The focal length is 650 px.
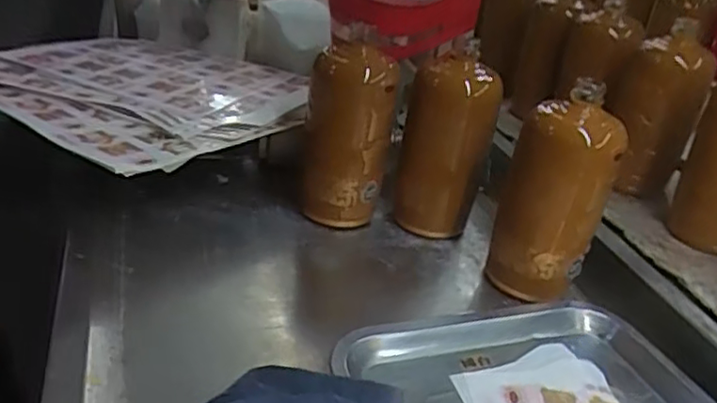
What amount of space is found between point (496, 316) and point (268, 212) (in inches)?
10.06

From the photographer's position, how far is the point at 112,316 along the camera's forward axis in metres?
0.499

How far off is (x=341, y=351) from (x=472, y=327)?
0.382 feet

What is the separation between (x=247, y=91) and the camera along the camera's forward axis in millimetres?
756

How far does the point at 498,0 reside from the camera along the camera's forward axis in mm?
1103

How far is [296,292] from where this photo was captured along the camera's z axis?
54.7 cm

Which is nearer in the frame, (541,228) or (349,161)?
(541,228)

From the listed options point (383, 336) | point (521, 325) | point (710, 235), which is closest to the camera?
point (383, 336)

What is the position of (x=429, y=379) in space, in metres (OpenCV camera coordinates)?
(0.051, 0.128, 0.470)

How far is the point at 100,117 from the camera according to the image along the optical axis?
0.618 metres

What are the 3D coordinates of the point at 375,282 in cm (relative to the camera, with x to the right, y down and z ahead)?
(1.5, 7.1, 58.1)

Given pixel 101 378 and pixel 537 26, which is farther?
pixel 537 26

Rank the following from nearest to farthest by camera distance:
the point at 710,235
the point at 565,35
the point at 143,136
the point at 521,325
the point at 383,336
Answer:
the point at 383,336, the point at 521,325, the point at 143,136, the point at 710,235, the point at 565,35

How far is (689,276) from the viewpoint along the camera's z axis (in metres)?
0.597

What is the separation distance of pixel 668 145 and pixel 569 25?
0.687ft

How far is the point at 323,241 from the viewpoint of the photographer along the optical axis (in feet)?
2.051

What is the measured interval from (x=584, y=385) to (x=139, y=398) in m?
0.319

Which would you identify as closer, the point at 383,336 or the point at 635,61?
the point at 383,336

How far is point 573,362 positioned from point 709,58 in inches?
15.73

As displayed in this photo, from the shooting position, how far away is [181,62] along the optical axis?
31.76 inches

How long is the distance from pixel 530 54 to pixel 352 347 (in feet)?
2.071

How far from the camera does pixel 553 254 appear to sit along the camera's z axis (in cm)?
55.8

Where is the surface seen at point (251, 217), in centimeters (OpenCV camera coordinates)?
(-10.8, 1.6, 65.9)
